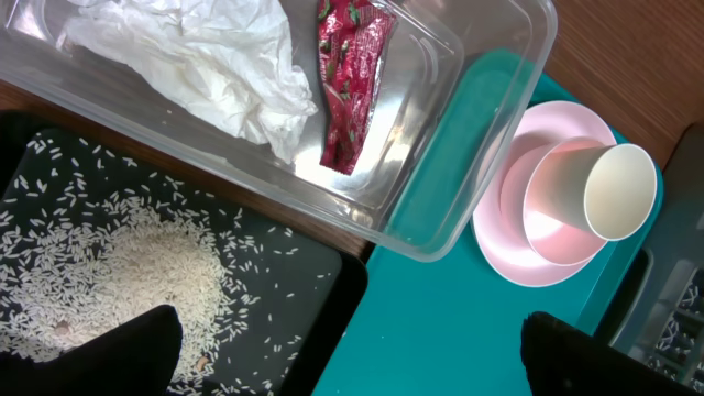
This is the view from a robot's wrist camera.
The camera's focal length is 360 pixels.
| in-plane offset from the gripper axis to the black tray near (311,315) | 0.04 m left / 0.16 m down |
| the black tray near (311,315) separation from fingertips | 0.24 m |
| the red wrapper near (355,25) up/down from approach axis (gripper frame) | 0.07 m up |
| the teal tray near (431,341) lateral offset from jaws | 0.08 m right |
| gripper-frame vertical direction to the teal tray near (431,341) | down |
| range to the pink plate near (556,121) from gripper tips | 0.34 m |
